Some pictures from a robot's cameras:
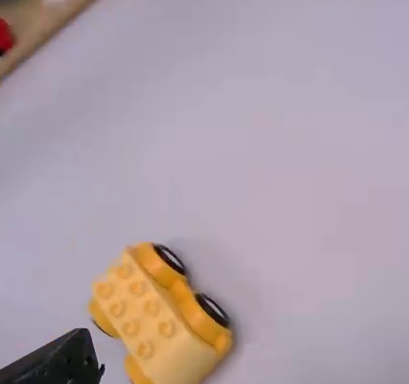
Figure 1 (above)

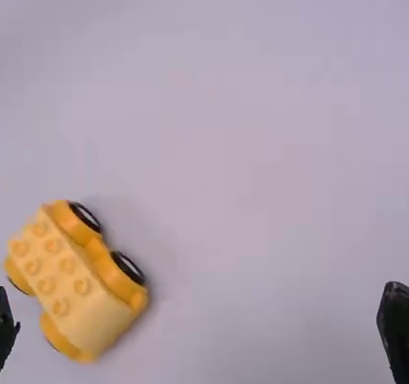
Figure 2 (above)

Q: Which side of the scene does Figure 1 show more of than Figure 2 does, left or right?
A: left
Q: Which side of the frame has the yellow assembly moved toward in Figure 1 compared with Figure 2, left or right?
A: right
